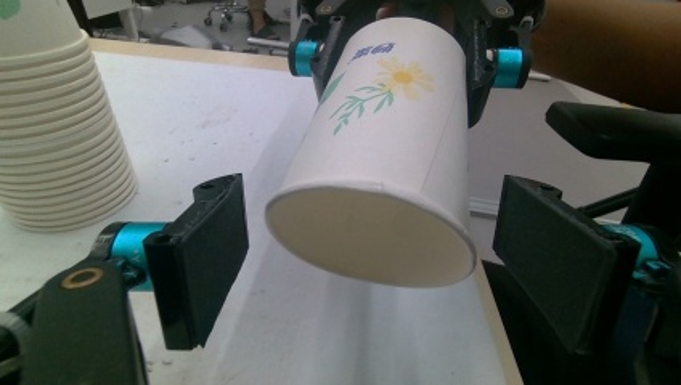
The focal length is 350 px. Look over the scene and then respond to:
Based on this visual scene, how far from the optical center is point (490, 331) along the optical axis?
0.587ft

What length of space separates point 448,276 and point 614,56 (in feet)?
0.884

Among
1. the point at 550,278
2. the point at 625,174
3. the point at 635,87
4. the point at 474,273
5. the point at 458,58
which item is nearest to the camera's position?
the point at 550,278

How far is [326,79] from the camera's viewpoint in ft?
0.481

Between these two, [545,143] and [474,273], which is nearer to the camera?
[474,273]

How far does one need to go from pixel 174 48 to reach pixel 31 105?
387mm

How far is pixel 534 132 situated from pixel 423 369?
1.915m

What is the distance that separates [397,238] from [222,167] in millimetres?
210

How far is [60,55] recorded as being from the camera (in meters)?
0.169

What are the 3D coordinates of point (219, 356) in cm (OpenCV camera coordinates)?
(-5.5, 7.5, 15.7)

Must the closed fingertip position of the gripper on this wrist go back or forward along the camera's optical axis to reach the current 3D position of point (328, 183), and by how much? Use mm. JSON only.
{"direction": "back", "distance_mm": 26}

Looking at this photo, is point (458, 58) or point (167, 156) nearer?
point (458, 58)

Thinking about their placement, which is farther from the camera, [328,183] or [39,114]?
[39,114]

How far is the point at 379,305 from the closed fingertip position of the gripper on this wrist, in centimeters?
9.1

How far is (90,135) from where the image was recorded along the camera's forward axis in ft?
0.637

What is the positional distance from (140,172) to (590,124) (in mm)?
369

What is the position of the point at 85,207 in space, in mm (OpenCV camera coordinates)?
(-152, 9, 206)

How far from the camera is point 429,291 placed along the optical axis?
197 millimetres

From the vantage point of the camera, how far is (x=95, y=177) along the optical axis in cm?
20.4

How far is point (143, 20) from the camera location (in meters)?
2.752

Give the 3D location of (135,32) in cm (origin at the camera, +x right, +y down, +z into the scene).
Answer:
(-141.0, -110.0, 237.8)

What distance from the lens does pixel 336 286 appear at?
194mm

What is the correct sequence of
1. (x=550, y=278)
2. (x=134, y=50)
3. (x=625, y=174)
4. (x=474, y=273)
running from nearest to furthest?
(x=550, y=278) < (x=474, y=273) < (x=134, y=50) < (x=625, y=174)

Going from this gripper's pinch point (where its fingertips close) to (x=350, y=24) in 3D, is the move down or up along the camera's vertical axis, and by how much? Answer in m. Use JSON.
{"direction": "up", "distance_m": 0.082}

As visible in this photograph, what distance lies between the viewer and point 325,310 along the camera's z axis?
0.594 feet

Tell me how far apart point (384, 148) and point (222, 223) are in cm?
4.6

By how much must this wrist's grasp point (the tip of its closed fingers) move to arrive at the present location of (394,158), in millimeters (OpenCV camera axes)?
(4, -16, -22)
